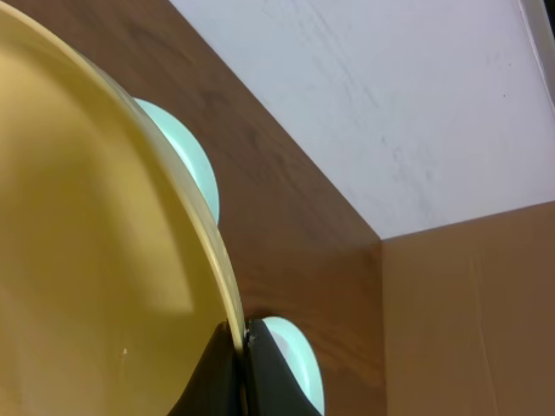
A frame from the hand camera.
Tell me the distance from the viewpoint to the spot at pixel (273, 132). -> I'd say 67.0 centimeters.
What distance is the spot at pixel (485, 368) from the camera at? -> About 66.2 centimeters.
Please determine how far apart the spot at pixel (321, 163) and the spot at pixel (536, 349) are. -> ~44.7 centimeters
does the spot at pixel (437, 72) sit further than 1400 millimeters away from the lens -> no
